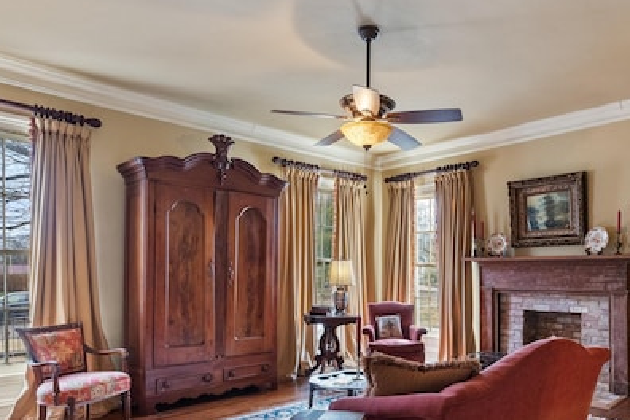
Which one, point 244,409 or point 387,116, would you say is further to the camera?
point 244,409

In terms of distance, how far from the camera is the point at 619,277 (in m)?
4.66

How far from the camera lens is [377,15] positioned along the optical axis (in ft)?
11.2

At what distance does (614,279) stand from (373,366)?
373cm

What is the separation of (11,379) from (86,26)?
2.96 m

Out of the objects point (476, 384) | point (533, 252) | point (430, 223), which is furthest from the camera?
point (430, 223)

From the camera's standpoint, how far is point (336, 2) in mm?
3304

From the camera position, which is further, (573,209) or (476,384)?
(573,209)

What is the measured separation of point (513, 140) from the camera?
19.2ft

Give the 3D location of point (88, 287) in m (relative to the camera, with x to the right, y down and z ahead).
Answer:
(-2.01, 0.72, 4.82)

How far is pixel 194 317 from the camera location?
4954 mm

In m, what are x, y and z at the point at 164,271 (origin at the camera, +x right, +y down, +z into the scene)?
(-1.36, 0.58, 4.84)

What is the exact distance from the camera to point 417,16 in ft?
11.2

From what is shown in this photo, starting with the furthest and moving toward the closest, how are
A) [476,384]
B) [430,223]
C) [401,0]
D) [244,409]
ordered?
1. [430,223]
2. [244,409]
3. [401,0]
4. [476,384]

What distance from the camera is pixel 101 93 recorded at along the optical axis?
5123mm

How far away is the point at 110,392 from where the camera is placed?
413 centimetres

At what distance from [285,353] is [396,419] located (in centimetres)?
419

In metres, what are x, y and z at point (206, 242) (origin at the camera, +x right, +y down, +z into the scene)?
(-1.04, 0.33, 5.09)

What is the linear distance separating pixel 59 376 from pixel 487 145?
5078mm

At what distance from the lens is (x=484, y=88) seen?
4.64m

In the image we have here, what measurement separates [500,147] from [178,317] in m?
4.16

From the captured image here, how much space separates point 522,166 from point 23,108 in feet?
16.6
